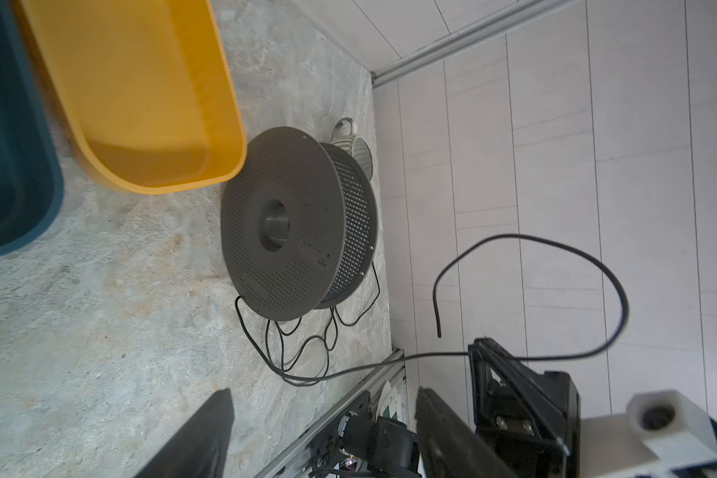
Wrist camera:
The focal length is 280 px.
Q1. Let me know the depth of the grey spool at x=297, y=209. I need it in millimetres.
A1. around 294 mm

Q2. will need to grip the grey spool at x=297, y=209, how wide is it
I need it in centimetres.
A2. around 20.5 cm

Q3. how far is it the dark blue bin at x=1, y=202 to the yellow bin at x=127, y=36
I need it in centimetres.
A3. around 19.6 cm

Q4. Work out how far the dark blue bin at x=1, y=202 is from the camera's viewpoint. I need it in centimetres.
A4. around 22.1 cm

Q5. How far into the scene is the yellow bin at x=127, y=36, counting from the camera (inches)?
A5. around 11.7 in

